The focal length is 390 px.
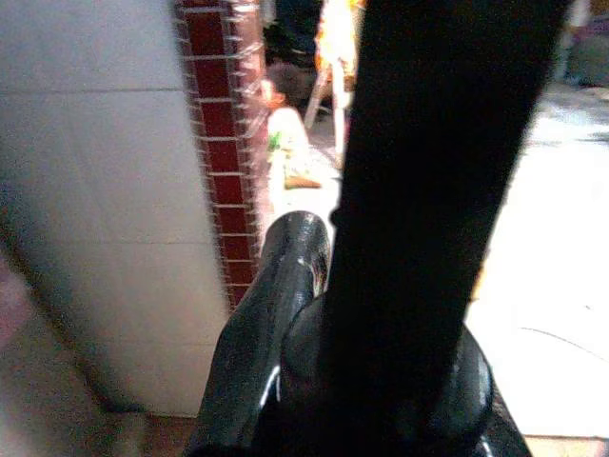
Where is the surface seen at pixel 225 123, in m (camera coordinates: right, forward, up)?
(-0.105, 0.496, 0.132)

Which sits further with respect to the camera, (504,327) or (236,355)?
(504,327)

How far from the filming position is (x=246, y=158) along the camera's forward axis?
1.707 feet

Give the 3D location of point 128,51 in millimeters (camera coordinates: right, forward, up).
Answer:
(-213, 462, 209)

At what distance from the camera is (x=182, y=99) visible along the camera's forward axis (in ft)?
1.596

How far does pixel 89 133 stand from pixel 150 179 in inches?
3.81

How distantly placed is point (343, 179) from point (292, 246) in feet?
0.117

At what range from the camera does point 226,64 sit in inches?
18.03

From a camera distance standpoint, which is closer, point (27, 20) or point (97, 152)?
point (27, 20)

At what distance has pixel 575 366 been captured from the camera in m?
0.957

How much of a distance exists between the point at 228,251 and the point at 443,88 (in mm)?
578

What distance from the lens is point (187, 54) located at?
0.455 metres

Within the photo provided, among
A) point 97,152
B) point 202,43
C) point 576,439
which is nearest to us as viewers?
point 202,43

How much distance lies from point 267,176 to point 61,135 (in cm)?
29.9

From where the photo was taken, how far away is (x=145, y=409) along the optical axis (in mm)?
857

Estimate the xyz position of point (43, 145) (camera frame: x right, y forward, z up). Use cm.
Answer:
(-36.9, 54.0, 11.4)

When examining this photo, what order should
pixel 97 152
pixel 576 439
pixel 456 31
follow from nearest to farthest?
pixel 456 31, pixel 97 152, pixel 576 439

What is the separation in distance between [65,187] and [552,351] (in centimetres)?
114.0

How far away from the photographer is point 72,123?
1.703 ft

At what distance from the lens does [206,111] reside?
1.610ft

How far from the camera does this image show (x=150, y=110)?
1.637 ft

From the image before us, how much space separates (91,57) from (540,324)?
1.182m

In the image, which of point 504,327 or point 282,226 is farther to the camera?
point 504,327
